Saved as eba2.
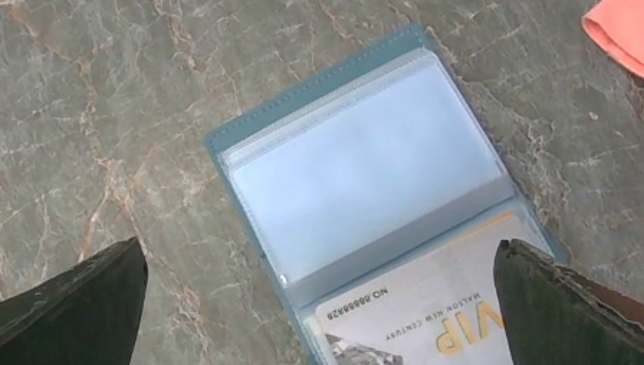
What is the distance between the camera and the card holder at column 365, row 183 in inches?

From where the picture was taken, the card holder at column 365, row 183 is about 9.5 in away.

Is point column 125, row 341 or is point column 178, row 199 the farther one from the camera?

Of point column 125, row 341 and point column 178, row 199, the camera is farther from point column 178, row 199.

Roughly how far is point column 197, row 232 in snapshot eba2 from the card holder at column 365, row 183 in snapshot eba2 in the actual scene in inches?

Point column 197, row 232 in snapshot eba2 and the card holder at column 365, row 183 in snapshot eba2 are 2.9 in apart.

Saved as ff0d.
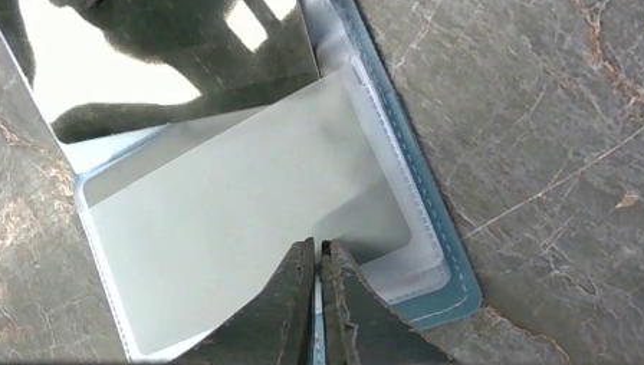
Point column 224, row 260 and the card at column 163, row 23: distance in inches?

The card at column 163, row 23 lies at a distance from point column 224, row 260 of about 2.5 in.

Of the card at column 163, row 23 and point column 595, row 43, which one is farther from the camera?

Between point column 595, row 43 and the card at column 163, row 23, the greater distance from the camera belongs to the card at column 163, row 23.

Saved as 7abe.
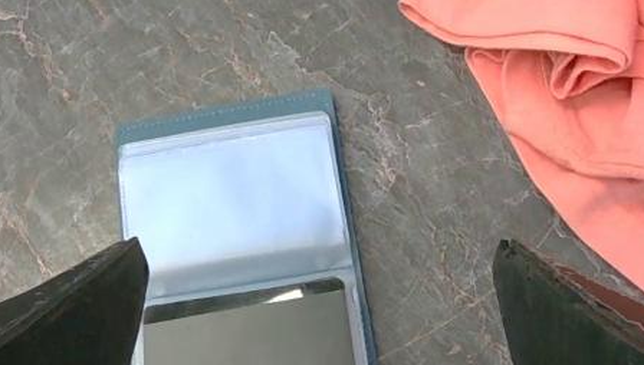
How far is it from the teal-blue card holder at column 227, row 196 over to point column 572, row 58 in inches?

A string stretched from the teal-blue card holder at column 227, row 196 to point column 572, row 58 would measure 6.1 in.

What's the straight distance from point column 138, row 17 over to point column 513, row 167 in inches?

The 3D distance between point column 138, row 17 and point column 513, row 167 comes to 7.8 in.

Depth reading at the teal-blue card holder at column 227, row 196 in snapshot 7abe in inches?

The distance from the camera to the teal-blue card holder at column 227, row 196 in snapshot 7abe is 10.6 in.

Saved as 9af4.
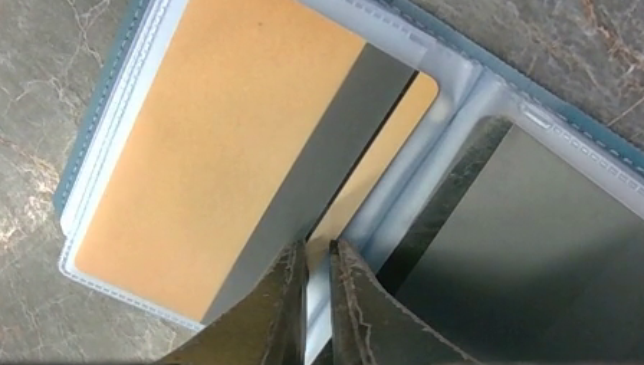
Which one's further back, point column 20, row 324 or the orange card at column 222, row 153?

Between the orange card at column 222, row 153 and point column 20, row 324, the one that lies farther from the camera is point column 20, row 324.

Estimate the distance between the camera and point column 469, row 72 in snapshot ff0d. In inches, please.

The camera depth at point column 469, row 72 in snapshot ff0d is 5.8 in.

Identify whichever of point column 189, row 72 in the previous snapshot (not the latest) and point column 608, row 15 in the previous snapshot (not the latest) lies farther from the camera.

From the camera's viewpoint, the farther of point column 189, row 72 in the previous snapshot (not the latest) and point column 608, row 15 in the previous snapshot (not the latest) is point column 189, row 72 in the previous snapshot (not the latest).

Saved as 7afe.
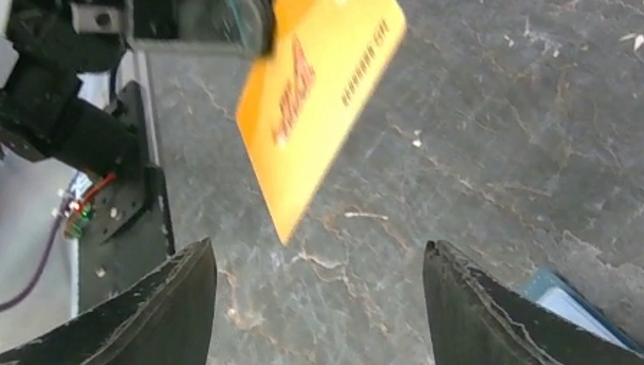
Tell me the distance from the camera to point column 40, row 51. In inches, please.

The distance from the camera to point column 40, row 51 comes out to 14.5 in.

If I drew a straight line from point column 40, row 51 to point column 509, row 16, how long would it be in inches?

The estimated distance from point column 509, row 16 to point column 40, row 51 is 11.0 in.

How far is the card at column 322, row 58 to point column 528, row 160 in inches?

The segment joining the card at column 322, row 58 and point column 528, row 160 has a length of 7.5 in.

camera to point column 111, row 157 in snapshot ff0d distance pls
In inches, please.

The photo places point column 111, row 157 in snapshot ff0d at a depth of 7.0 in.

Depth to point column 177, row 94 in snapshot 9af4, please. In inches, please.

As far as I can tell, point column 177, row 94 in snapshot 9af4 is 5.2 in from the camera.

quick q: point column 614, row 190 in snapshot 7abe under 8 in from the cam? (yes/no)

no

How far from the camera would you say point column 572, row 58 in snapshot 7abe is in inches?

From the lens, point column 572, row 58 in snapshot 7abe is about 10.0 in away.

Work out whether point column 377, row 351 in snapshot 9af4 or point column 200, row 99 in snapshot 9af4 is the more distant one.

Of point column 377, row 351 in snapshot 9af4 and point column 200, row 99 in snapshot 9af4, the more remote from the camera is point column 200, row 99 in snapshot 9af4.

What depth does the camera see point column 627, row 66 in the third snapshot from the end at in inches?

Relative to the camera, point column 627, row 66 in the third snapshot from the end sits at a depth of 9.4 in.

